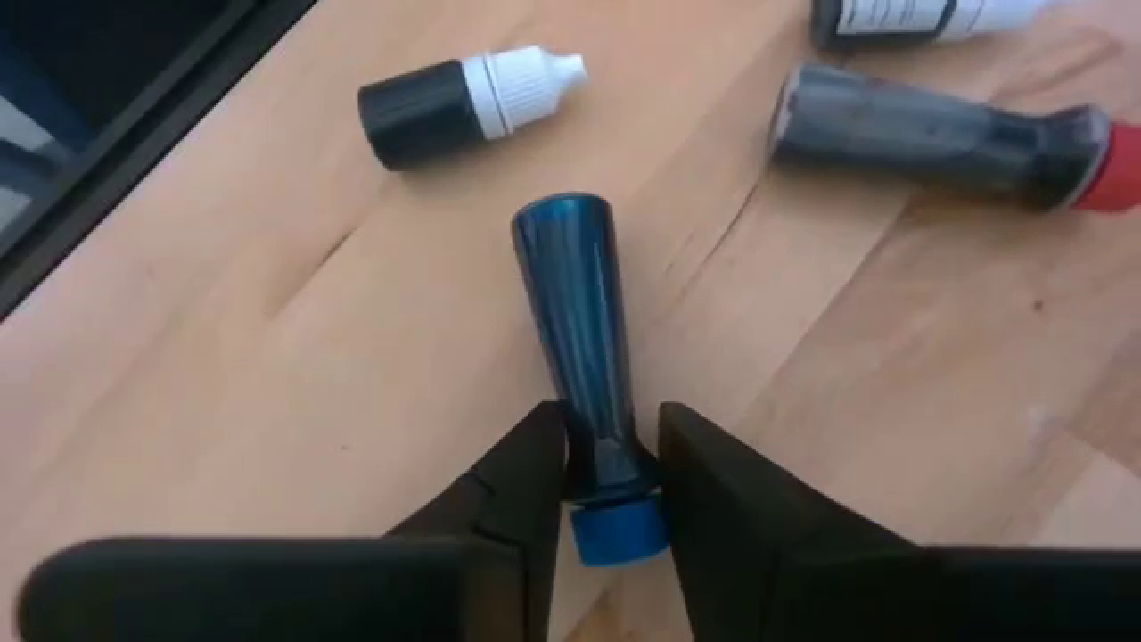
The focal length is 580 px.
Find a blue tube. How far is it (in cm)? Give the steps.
Pixel: (574, 305)
Edges: (557, 195), (622, 562)
Size in pixels = √((622 − 557)² + (562 − 195)²) = 373 px
True size ≈ 6.4 cm
Distance = focal length × true size ÷ size in pixels = 580 × 6.4 ÷ 373 = 10.0 cm
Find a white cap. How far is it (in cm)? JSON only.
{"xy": [519, 88], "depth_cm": 12.3}
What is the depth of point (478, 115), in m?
0.12
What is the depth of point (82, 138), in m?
0.15
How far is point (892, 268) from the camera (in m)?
0.12
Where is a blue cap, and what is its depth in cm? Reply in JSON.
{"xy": [619, 532], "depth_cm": 9.4}
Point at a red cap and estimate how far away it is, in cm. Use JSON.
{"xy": [1116, 170], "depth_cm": 10.1}
